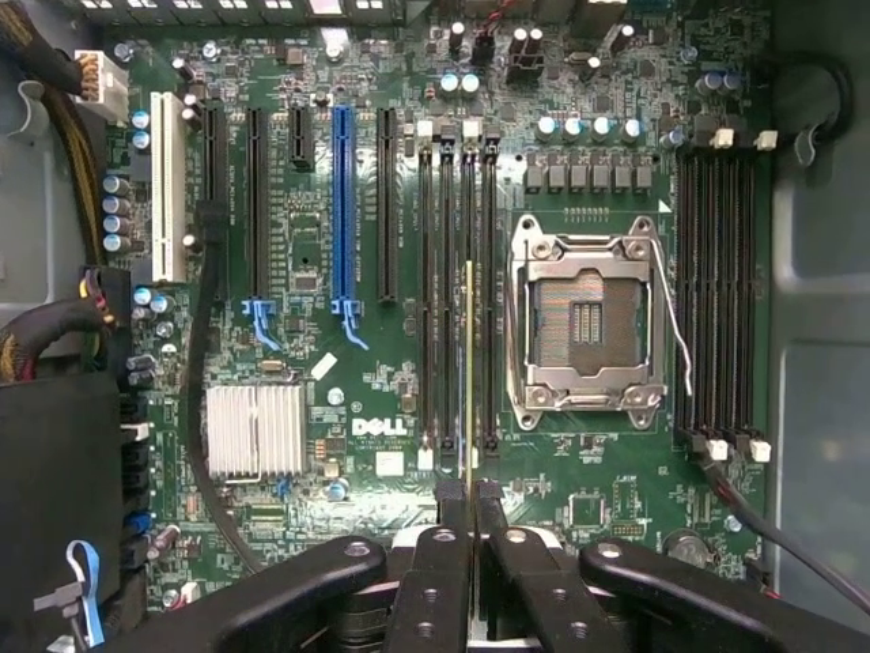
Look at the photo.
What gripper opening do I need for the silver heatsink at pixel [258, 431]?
45 millimetres
